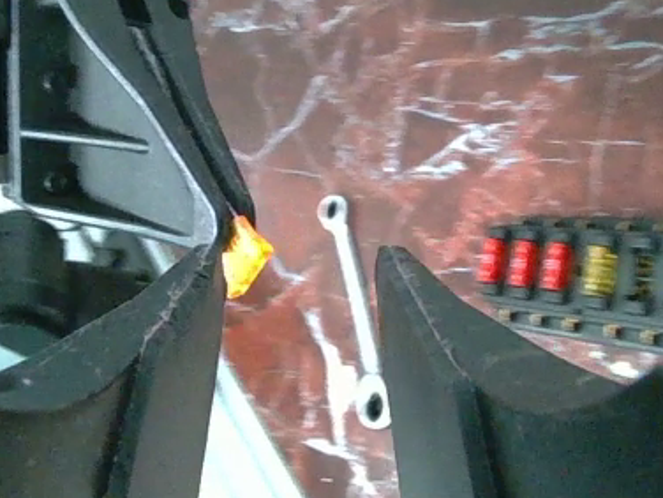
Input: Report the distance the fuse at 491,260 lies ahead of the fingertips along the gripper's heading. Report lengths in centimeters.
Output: 8.0
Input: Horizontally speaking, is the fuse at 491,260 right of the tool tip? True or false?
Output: true
